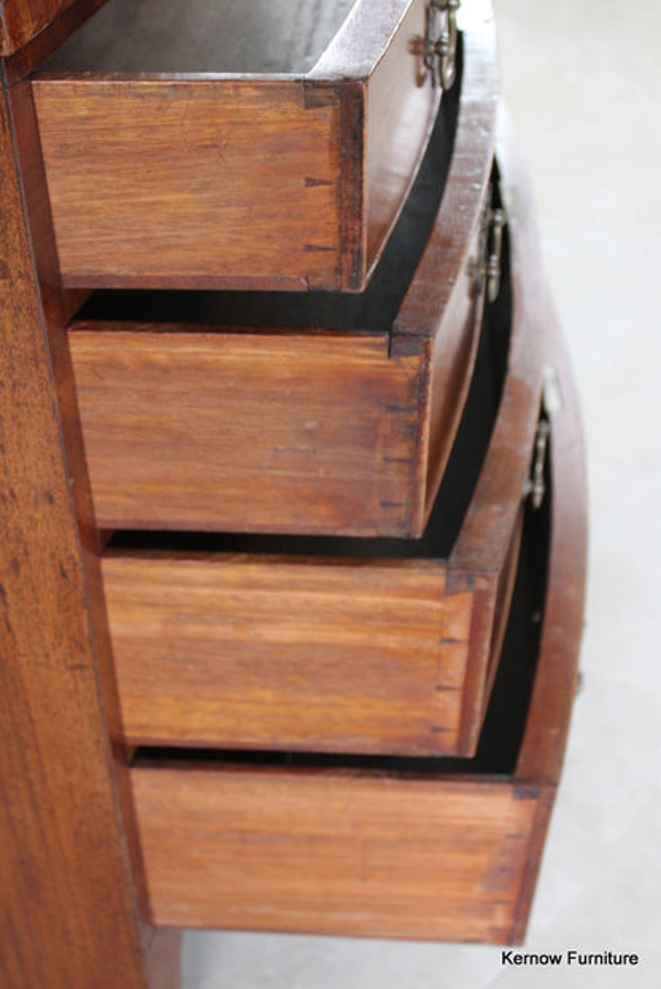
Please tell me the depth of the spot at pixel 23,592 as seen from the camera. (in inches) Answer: 53.4 in or so.
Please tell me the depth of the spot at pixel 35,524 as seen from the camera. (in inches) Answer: 52.0 in or so.
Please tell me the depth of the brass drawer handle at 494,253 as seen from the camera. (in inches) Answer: 65.0 in or so.
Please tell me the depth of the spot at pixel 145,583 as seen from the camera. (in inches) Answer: 54.3 in or so.
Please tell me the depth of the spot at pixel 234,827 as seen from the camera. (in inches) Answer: 59.6 in or so.
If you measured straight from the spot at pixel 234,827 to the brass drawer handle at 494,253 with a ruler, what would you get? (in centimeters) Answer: About 55.3 cm apart.
